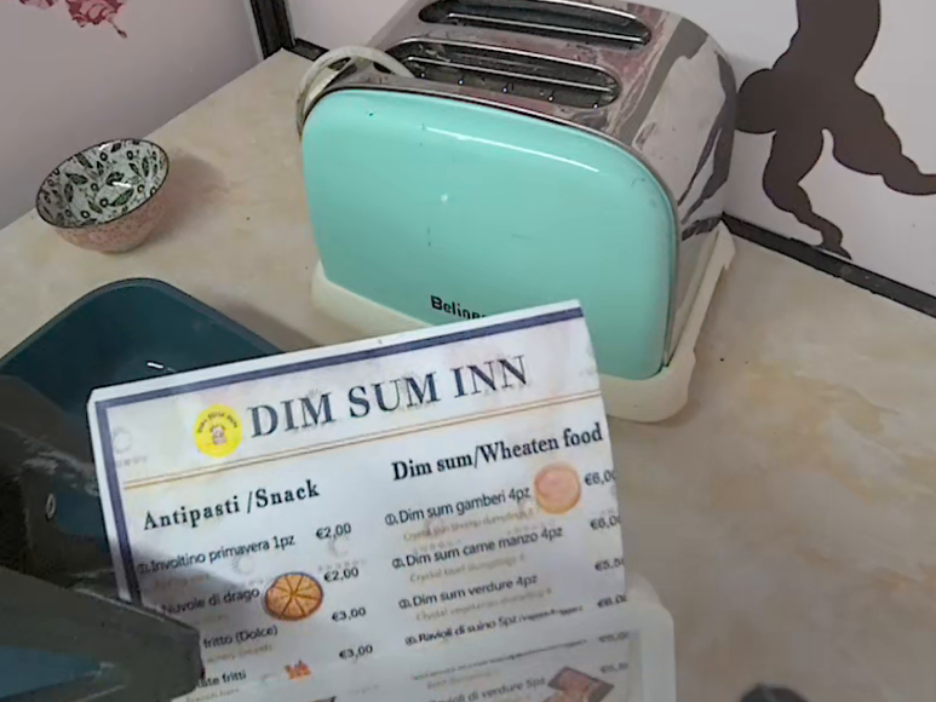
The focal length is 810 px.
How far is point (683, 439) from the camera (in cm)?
51.6
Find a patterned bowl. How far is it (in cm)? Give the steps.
Pixel: (79, 188)
Edge pixels: (36, 196), (164, 196)
Apparent size = 164 − 36 = 128 px
Real size ≈ 11.0 cm
Depth = focal length × real size / apparent size = 810 × 11.0 / 128 = 69.6 cm
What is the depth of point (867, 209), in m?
0.597
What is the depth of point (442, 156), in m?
0.472
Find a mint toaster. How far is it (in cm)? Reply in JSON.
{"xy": [515, 143], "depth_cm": 44.6}
